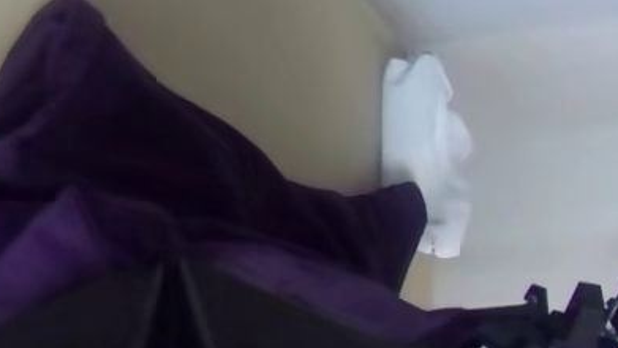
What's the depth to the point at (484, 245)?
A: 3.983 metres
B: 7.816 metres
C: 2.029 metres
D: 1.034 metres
C

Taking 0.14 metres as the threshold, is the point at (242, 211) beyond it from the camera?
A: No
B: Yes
B

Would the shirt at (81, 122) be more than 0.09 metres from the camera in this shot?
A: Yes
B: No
A

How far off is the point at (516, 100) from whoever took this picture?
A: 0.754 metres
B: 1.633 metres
B

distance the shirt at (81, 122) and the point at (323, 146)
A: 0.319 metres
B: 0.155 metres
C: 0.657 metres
A

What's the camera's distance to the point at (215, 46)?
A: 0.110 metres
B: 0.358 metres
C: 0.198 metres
B

